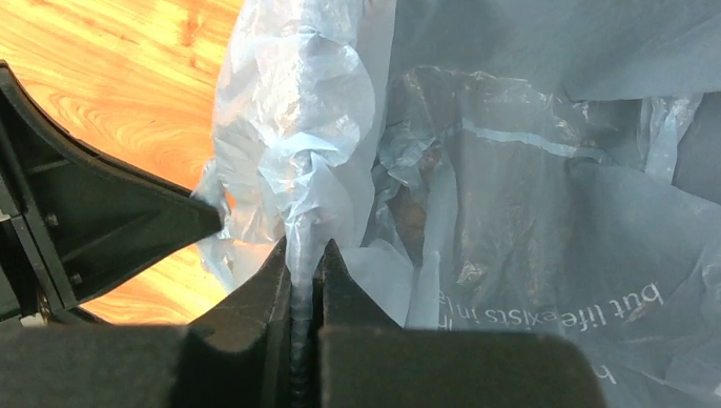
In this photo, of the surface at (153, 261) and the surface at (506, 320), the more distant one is the surface at (506, 320).
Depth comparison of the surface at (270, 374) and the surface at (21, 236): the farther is the surface at (21, 236).
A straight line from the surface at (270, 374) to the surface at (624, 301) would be 31.6 cm long.
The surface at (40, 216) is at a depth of 16.3 cm.
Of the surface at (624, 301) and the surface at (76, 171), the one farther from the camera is the surface at (624, 301).
